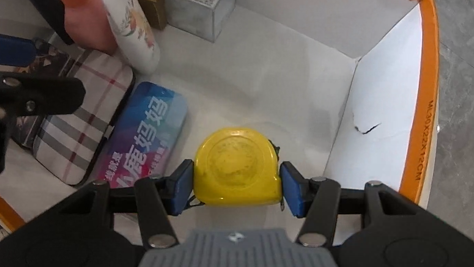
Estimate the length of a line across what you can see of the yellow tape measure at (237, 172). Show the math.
Actual size ≈ 4.3 cm
Opposite edges: (236, 128), (238, 206)
Size in pixels = √((238 - 236)² + (206 - 128)²) = 78 px
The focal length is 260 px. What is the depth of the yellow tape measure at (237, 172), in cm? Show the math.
Depth = focal length · actual size / size in pixels = 260 · 4.3 / 78 = 14.3 cm
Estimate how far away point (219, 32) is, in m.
0.218
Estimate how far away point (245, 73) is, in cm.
21.4
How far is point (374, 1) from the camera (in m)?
0.155
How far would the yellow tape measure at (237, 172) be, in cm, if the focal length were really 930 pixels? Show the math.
Depth = focal length · actual size / size in pixels = 930 · 4.3 / 78 = 51.3 cm
